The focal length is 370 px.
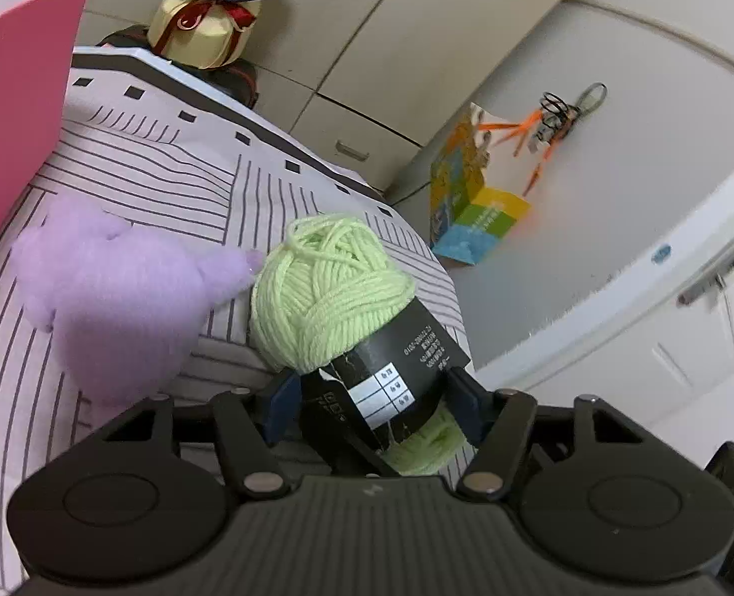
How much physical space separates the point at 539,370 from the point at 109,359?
0.665m

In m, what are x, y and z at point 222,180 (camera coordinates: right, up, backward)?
(-0.100, 0.080, -0.235)

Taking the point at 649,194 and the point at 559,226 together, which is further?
the point at 559,226

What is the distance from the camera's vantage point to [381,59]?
749 millimetres

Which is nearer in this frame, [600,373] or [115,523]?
[115,523]

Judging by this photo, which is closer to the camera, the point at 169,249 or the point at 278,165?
the point at 169,249

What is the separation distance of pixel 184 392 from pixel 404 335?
3.82 inches

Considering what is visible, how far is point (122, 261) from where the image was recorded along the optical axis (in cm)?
11.6

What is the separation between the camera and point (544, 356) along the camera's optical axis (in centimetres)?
58.8

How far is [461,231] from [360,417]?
555 mm

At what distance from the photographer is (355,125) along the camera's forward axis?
2.956 feet

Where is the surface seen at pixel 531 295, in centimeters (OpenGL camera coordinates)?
(26.9, 0.3, -56.9)

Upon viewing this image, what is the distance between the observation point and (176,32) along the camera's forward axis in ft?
1.458

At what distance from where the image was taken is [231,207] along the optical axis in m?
0.224

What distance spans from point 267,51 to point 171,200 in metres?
0.707

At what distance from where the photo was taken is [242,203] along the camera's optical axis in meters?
0.234

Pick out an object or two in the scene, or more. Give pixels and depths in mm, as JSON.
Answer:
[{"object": "green yarn ball", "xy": [332, 299], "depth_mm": 144}, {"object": "purple plush", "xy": [116, 299], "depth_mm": 110}]

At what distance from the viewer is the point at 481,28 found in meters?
0.691
